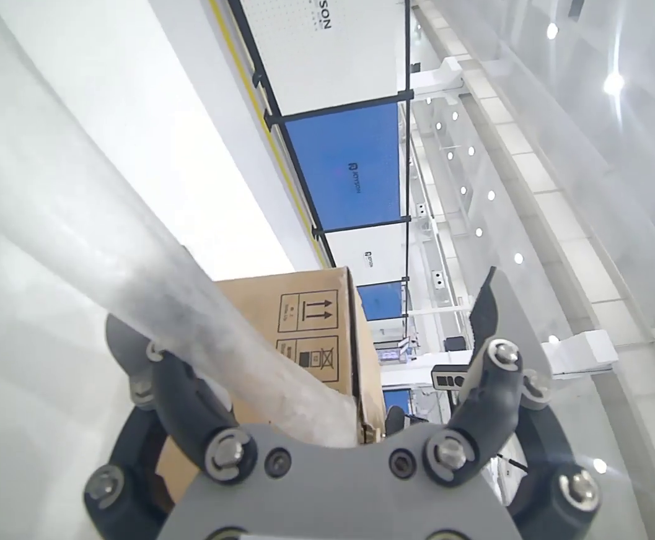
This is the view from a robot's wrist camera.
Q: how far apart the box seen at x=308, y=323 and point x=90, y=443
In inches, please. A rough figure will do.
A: approximately 6 in
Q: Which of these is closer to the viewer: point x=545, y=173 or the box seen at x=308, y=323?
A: the box seen at x=308, y=323
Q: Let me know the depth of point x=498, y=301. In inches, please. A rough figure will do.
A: approximately 4 in
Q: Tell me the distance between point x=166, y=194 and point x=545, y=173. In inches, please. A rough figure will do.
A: approximately 260 in
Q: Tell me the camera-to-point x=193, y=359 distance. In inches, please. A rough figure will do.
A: approximately 3 in
